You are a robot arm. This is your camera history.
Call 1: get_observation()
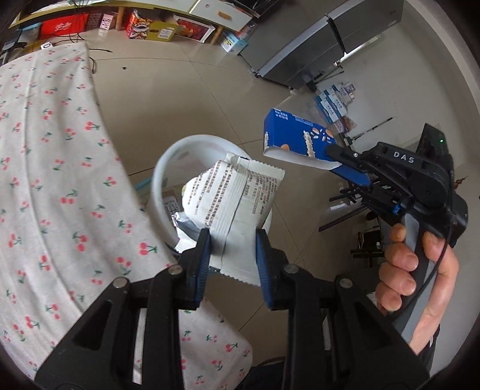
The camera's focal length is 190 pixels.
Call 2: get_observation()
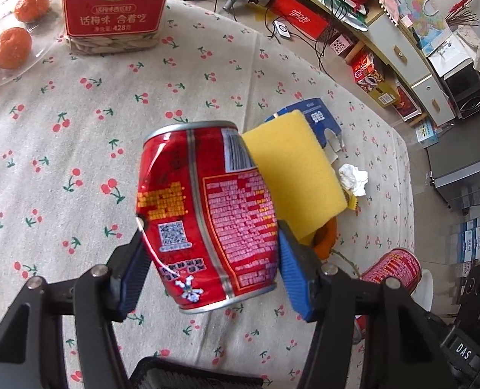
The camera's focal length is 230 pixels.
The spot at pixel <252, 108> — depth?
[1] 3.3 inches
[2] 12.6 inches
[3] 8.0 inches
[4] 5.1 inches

3

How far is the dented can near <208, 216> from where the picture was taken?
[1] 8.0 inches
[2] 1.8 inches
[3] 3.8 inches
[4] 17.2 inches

3

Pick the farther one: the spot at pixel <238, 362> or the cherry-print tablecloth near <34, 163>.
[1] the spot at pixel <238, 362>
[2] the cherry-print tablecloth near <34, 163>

1

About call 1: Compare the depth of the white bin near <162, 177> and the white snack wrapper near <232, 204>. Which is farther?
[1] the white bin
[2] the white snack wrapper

1

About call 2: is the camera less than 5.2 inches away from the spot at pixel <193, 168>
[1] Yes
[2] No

1

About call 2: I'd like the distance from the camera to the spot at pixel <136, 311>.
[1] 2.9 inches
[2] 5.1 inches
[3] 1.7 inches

2

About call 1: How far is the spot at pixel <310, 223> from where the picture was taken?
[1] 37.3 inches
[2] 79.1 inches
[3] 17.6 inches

1

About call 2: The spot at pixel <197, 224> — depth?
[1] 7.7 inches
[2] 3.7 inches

2

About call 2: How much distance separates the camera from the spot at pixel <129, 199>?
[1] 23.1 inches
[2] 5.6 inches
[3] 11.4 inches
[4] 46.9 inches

2

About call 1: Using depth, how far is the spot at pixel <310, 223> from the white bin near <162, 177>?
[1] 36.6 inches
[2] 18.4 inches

1

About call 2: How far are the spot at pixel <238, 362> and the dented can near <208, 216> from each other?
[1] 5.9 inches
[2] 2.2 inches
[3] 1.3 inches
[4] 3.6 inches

1

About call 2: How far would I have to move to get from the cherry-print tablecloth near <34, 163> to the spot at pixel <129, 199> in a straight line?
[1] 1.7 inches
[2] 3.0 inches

2

